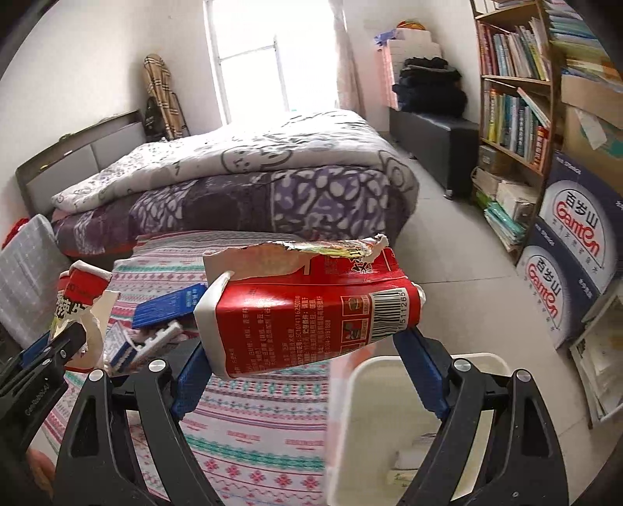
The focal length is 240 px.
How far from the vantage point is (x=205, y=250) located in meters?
0.496

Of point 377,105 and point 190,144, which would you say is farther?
point 377,105

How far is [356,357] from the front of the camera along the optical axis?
286 mm

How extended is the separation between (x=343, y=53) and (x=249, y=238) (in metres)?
2.219

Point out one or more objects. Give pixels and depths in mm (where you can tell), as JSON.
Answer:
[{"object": "white bin", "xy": [389, 373], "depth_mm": 264}, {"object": "bookshelf", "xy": [513, 109]}]

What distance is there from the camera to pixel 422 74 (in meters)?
1.154

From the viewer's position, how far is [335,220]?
0.526 m

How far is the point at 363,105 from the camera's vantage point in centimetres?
202.4

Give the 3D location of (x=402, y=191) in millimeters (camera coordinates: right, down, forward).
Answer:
(241, -166, 590)

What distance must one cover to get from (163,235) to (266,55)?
2377mm

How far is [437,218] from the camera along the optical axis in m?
0.974

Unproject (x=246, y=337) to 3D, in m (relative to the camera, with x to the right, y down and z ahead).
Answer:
(-0.024, 0.030, 0.081)

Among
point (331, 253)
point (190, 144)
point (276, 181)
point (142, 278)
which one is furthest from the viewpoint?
point (190, 144)

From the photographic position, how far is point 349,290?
9.2cm

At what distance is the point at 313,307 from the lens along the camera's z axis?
3.31 inches

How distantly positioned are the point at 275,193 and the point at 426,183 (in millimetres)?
1079

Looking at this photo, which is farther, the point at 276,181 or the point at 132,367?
the point at 276,181

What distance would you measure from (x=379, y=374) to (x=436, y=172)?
1.240 metres
